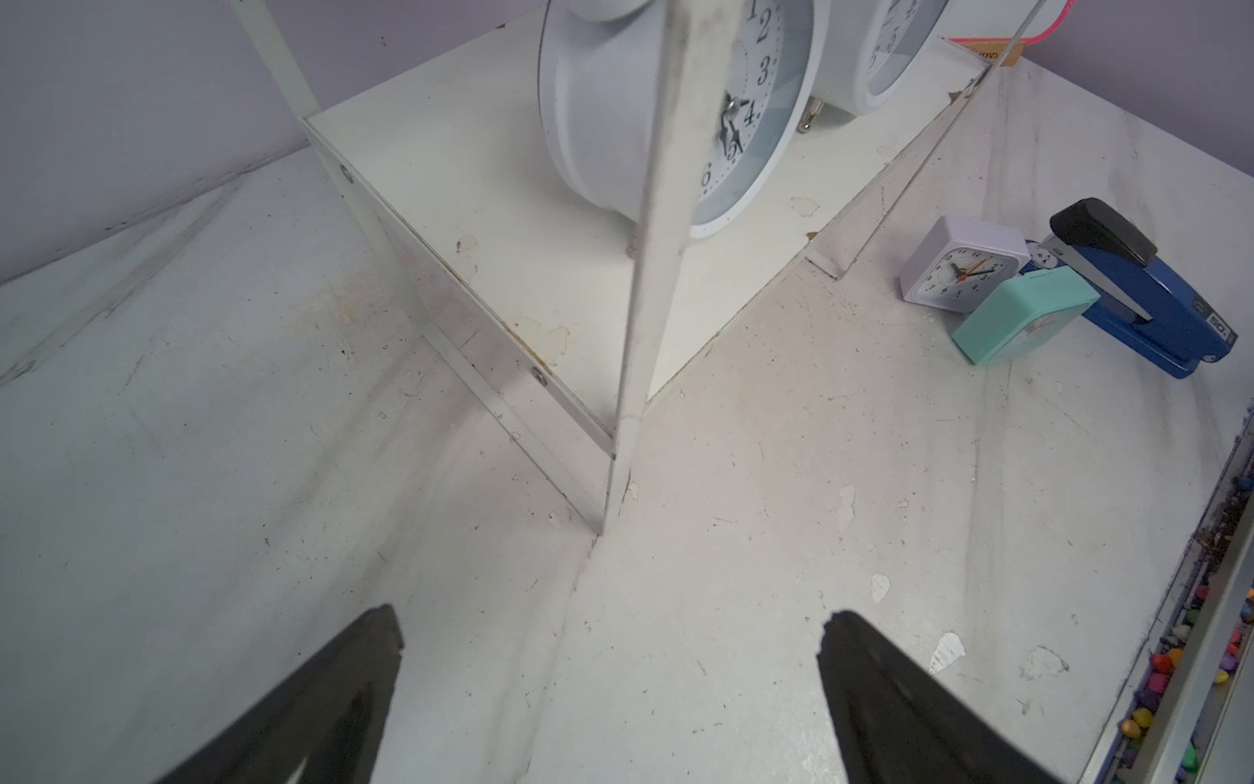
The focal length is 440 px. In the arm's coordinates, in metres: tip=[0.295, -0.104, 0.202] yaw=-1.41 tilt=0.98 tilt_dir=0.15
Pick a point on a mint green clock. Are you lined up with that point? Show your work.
Mint green clock: pixel (1038, 300)
Where the gripper would land, going straight down: (613, 643)
Error right in the picture ≈ 0.291 m
Error up in the picture ≈ 0.192 m
Picture right, in the arm's axes = (cos(yaw), sin(yaw)) = (cos(-1.41), sin(-1.41)) = (0.160, -0.987)
Picture up, in the arm's axes = (-sin(yaw), cos(yaw)) = (0.987, 0.160)
Move = error right · picture right + error up · picture up = 0.291 · (0.160, -0.987) + 0.192 · (0.987, 0.160) = (0.236, -0.256) m
Goal = tip + move = (0.295, -0.104) + (0.236, -0.256) = (0.531, -0.360) m
Length of the move = √(0.236² + (-0.256)²) = 0.348 m
Lined up (within 0.02 m)? 0.348 ≥ 0.02, so no
